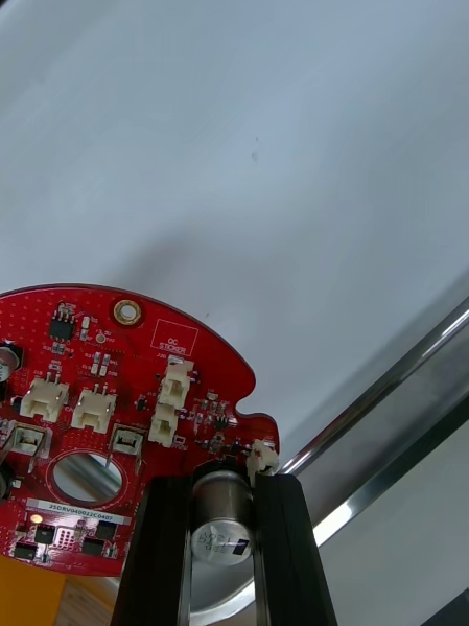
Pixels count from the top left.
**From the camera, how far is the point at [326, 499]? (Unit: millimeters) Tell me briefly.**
It's 178 mm away.

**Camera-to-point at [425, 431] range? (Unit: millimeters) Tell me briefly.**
171 mm, roughly.

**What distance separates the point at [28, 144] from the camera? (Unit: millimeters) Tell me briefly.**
Roughly 149 mm.

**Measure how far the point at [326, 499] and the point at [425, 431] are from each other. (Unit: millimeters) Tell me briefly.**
approx 50 mm

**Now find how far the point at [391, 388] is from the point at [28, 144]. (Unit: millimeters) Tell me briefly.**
It's about 183 mm.

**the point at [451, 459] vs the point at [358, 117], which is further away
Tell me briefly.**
The point at [451, 459] sits farther back.

